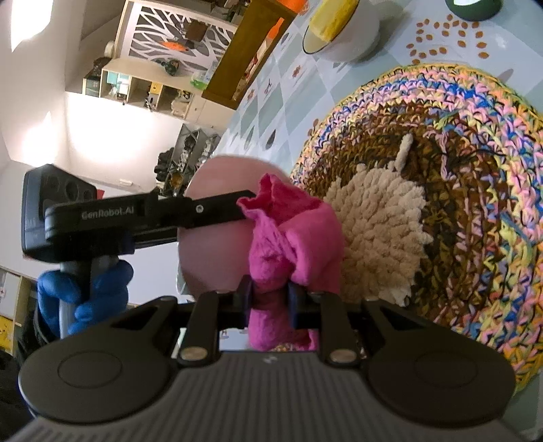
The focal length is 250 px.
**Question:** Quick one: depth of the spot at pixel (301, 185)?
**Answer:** approx. 0.317 m

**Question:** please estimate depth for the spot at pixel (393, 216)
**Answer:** approx. 0.176 m

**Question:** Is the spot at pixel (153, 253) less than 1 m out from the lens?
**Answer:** no

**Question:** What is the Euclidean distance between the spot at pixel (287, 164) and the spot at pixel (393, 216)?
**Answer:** approx. 0.226 m

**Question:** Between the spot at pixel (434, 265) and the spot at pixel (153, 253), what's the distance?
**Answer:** approx. 1.786 m

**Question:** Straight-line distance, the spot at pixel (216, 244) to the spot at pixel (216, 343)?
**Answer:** approx. 0.108 m

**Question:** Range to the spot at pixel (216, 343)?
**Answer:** approx. 0.061 m

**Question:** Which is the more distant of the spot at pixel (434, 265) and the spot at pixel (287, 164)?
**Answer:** the spot at pixel (287, 164)

